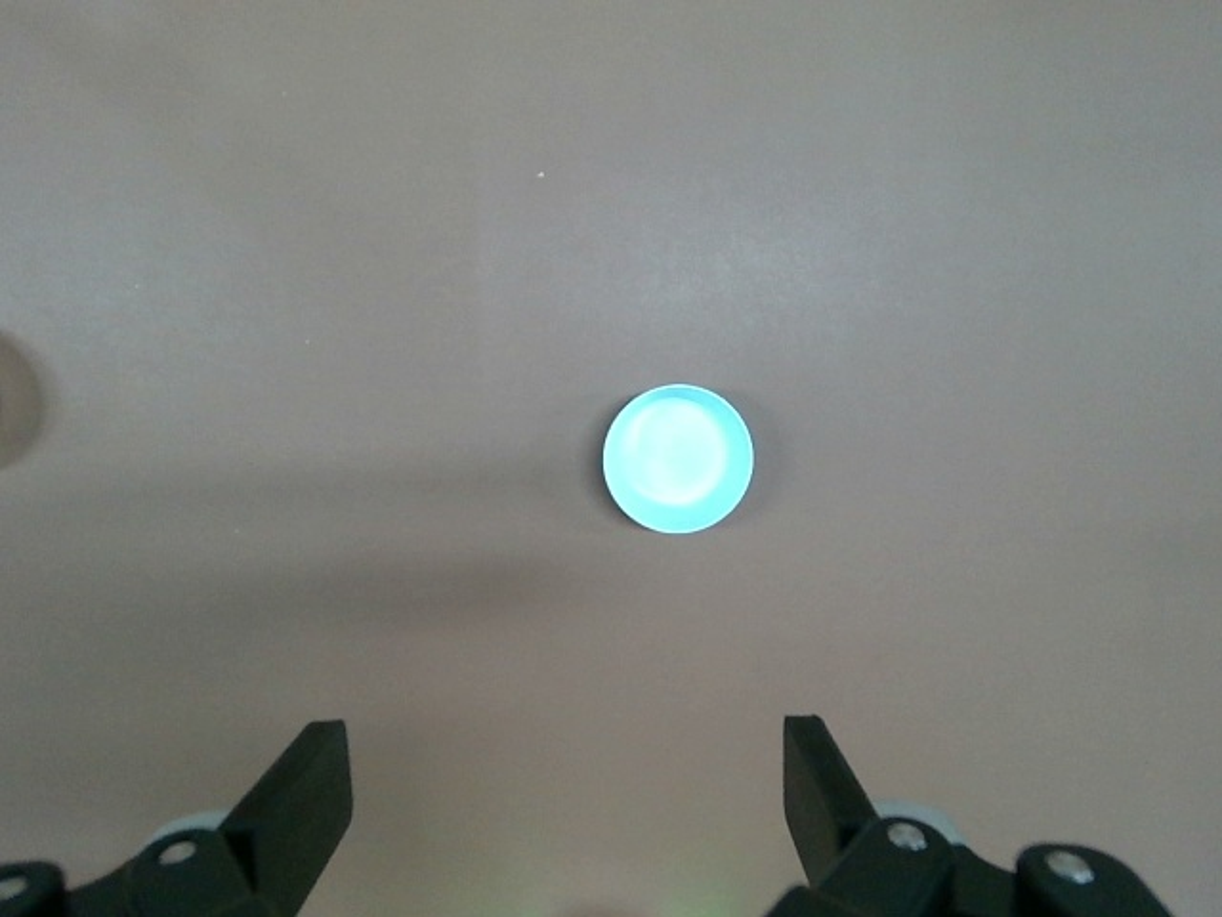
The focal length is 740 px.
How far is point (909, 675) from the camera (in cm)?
66.1
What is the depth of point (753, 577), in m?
0.647
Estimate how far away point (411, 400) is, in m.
0.620
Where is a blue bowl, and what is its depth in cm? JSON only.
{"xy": [680, 459], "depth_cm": 62.3}
